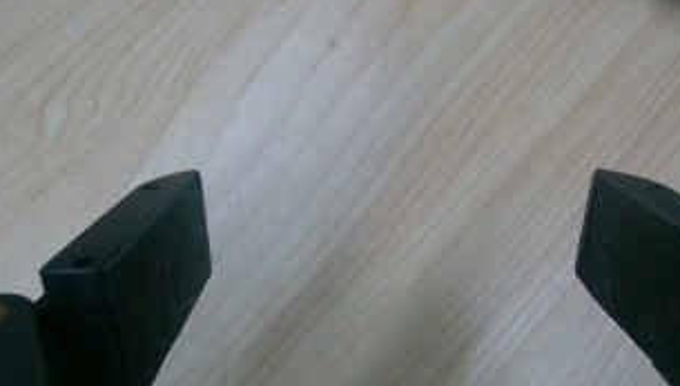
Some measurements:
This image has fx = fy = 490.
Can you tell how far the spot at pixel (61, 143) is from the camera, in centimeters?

about 14.8 cm

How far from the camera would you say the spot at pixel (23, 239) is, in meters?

about 0.136 m

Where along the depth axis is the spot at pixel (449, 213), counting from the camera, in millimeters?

about 141 mm

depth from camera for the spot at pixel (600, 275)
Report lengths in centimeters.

about 9.2 cm

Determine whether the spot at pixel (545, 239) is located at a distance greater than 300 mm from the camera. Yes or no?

no

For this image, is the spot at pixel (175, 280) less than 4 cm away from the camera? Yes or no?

no

